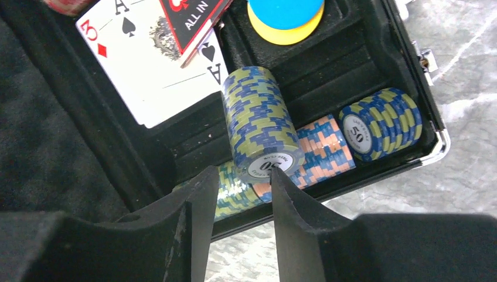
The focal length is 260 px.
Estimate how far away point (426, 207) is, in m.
0.203
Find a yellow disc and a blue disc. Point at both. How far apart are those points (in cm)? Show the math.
Yellow disc: pixel (278, 36), depth ≈ 17.3 cm
Blue disc: pixel (283, 14), depth ≈ 16.3 cm
Gap in the image plane ≈ 1.1 cm
Depth gap = 17.3 - 16.3 = 1.0 cm
Straight-line distance = √(gap in the image plane² + depth gap²) = √(1.1² + 1.0²) = 1.5 cm
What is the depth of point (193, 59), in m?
0.178
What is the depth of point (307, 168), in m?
0.163
